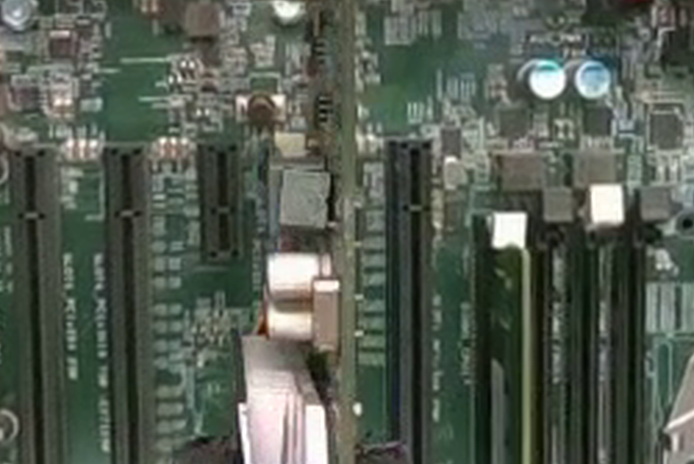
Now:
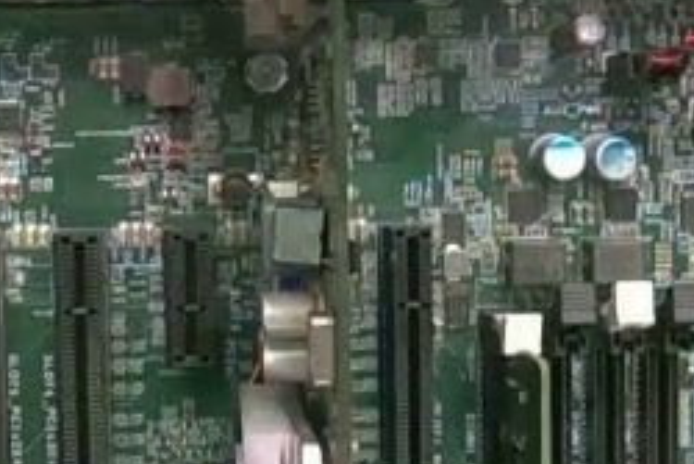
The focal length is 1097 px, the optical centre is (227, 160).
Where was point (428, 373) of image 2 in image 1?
[429, 269]
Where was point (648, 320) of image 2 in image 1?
[618, 219]
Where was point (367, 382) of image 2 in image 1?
[376, 276]
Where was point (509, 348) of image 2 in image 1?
[498, 242]
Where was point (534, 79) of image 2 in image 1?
[522, 11]
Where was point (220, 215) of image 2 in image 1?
[247, 131]
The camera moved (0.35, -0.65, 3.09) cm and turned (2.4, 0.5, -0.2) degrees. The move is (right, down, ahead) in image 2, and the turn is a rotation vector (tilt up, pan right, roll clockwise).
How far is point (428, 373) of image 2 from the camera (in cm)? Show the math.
Same point in image 1: (429, 269)
Lens distortion: small
Corrected for the turn = (429, 269) rotated by (-2.4, -0.5, 0.2) degrees = (420, 316)
Disparity in y = 316 - 373 = -57 px
Pixels from centre = 316 - 160 = 156 px
Depth = (focal length × move down - pixels from centre × move ahead) / disparity = (1097 × (-0.65) - 156 × 3.09) / (-57) = (-713.05 - 482.04) / (-57) = -1195.09 / (-57) = 21.0 cm
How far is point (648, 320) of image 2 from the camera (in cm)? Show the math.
Same point in image 1: (618, 219)
Lens distortion: small
Corrected for the turn = (618, 219) rotated by (-2.4, -0.5, 0.2) degrees = (608, 266)
Disparity in y = 266 - 320 = -54 px
Pixels from centre = 266 - 160 = 106 px
Depth = (focal length × move down - pixels from centre × move ahead) / disparity = (1097 × (-0.65) - 106 × 3.09) / (-54) = (-713.05 - 327.54) / (-54) = -1040.59 / (-54) = 19.3 cm
